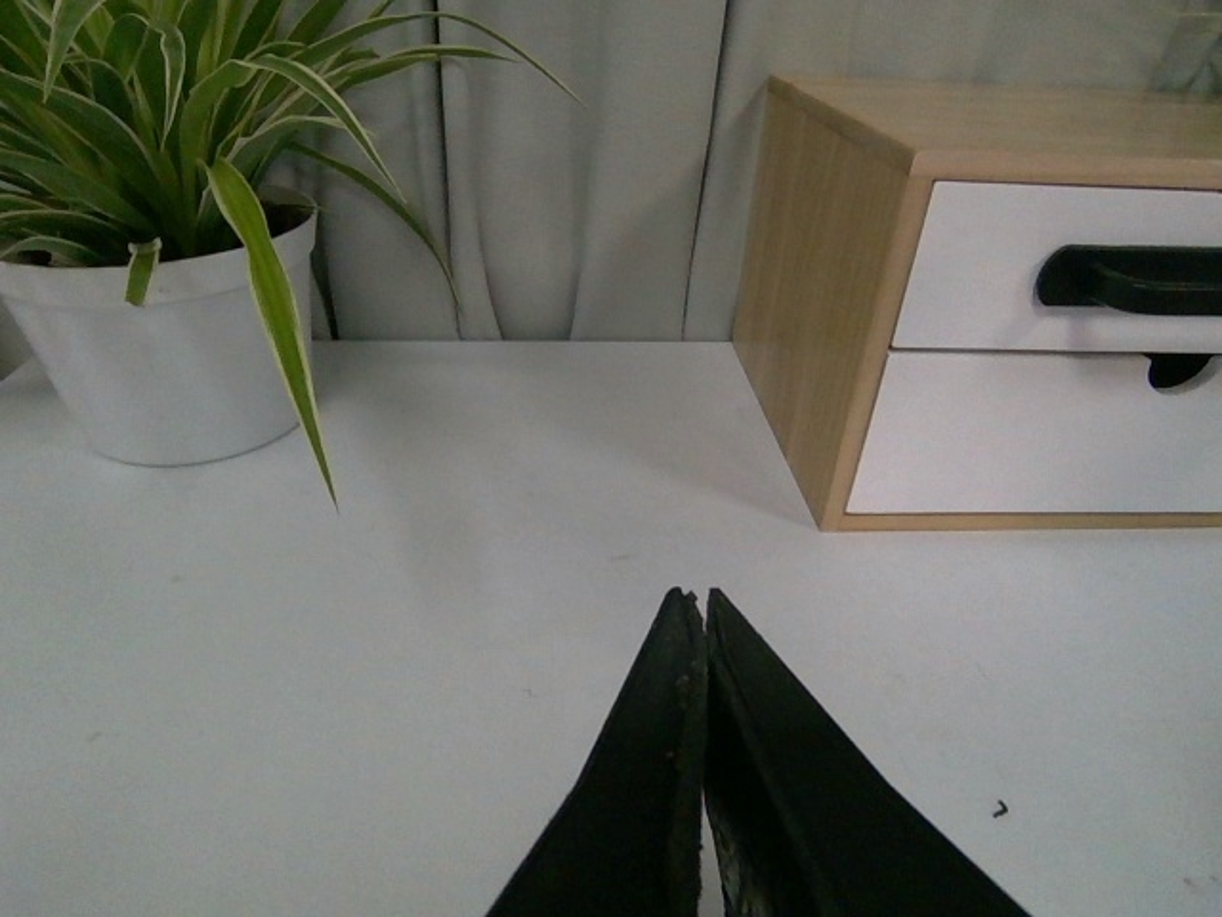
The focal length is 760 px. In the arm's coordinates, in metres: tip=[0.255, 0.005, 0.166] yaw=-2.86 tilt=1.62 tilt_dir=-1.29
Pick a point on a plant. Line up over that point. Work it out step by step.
Plant: pixel (163, 335)
Spot straight below the gripper: below the picture
Gap right in the picture ~ -0.247 m
Gap up in the picture ~ 0.312 m
Picture right, in the arm's axes = (cos(yaw), sin(yaw)) = (cos(-2.86), sin(-2.86)) = (-0.961, -0.278)
Picture up, in the arm's axes = (-sin(yaw), cos(yaw)) = (0.278, -0.961)
Move = gap right * picture right + gap up * picture up = -0.247 * (-0.961, -0.278) + 0.312 * (0.278, -0.961) = (0.324, -0.231) m
Goal = tip + move = (0.255, 0.005) + (0.324, -0.231) = (0.579, -0.226) m
Length of the move = sqrt(0.324**2 + (-0.231)**2) = 0.398 m
Lined up before moving (within 0.02 m)? 0.398 >= 0.02, so no
